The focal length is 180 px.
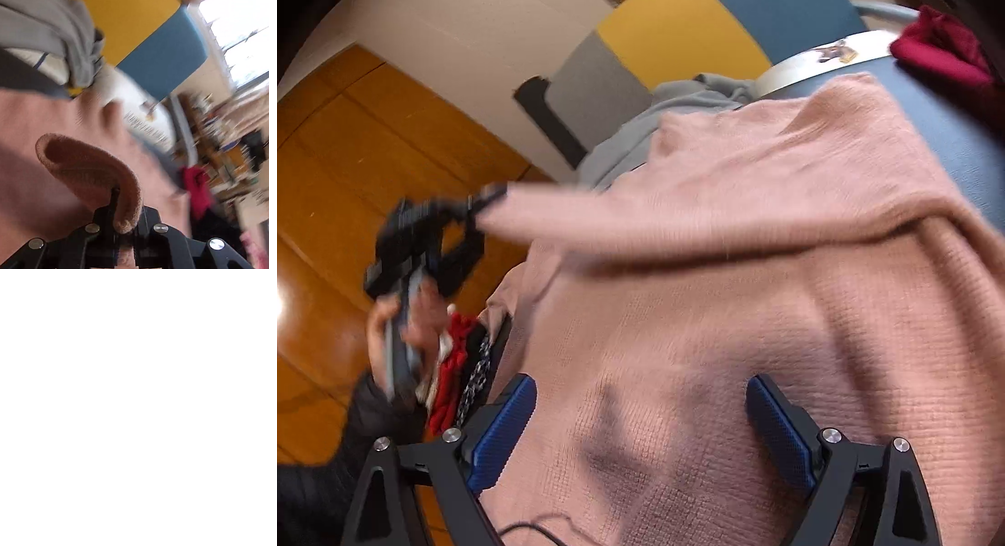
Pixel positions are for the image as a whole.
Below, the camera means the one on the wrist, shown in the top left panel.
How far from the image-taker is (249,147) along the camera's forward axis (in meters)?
2.273

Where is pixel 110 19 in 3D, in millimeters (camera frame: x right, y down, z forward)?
(-91, -474, 640)

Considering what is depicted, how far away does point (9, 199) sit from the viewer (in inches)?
5.53

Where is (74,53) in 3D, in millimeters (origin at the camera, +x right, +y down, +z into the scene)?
(-184, -255, 512)

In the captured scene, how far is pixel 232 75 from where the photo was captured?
145.5cm

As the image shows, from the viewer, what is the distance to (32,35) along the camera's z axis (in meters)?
0.374

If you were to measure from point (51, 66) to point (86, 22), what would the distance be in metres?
0.233

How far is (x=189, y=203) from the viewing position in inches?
19.17

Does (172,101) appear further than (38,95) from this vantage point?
Yes

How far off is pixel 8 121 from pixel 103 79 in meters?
0.540

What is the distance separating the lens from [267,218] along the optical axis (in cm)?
210.9

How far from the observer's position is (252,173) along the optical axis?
219.4 centimetres

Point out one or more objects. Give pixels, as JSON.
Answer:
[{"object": "knit cuff-like roll", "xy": [88, 168]}]

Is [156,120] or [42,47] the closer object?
[42,47]

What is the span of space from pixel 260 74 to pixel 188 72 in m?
1.109

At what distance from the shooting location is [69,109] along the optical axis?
0.267 metres

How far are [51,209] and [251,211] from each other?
10.237ft

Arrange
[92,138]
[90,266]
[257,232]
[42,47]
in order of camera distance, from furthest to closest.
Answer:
[257,232]
[42,47]
[92,138]
[90,266]
